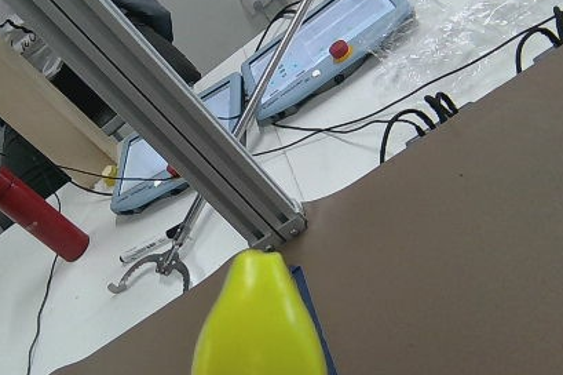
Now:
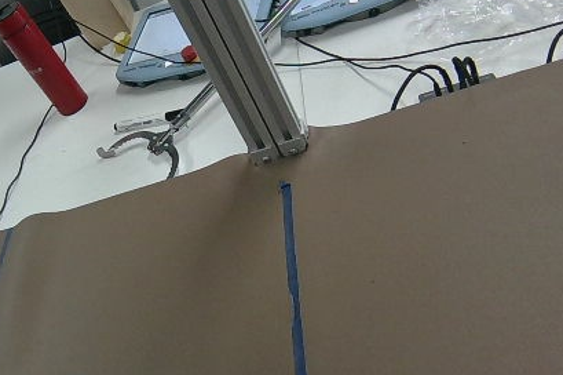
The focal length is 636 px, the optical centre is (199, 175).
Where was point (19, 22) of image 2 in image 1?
[5, 183]
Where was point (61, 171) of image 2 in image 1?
[78, 318]
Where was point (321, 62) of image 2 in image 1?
[302, 139]
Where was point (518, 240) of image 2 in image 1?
[549, 258]
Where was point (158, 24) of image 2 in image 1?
[140, 148]
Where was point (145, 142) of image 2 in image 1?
[153, 266]
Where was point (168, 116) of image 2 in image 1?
[169, 233]
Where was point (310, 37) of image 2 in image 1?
[286, 119]
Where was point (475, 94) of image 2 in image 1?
[457, 124]
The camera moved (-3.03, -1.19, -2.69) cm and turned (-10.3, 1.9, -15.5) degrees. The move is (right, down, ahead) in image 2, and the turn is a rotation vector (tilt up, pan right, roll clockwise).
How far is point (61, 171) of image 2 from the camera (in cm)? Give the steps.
Match in image 1: (78, 318)
Lens distortion: small
With the camera's turn undone = (78, 318) rotated by (10.3, -1.9, 15.5) degrees = (40, 164)
Parallax in x = 40 - 61 = -21 px
Pixels from centre = 40 - 199 = -159 px
Depth = (focal length × move right - pixels from centre × move ahead) / parallax = (636 × (-3.03) - (-159) × (-2.69)) / (-21) = (-1927.08 - 427.71) / (-21) = -2354.79 / (-21) = 112.1 cm
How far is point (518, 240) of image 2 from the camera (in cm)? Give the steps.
Match in image 1: (549, 258)
Lens distortion: small
With the camera's turn undone = (549, 258) rotated by (10.3, -1.9, 15.5) degrees = (497, 229)
Parallax in x = 497 - 518 = -21 px
Pixels from centre = 497 - 199 = 298 px
Depth = (focal length × move right - pixels from centre × move ahead) / parallax = (636 × (-3.03) - 298 × (-2.69)) / (-21) = (-1927.08 - (-801.62)) / (-21) = -1125.46 / (-21) = 53.6 cm
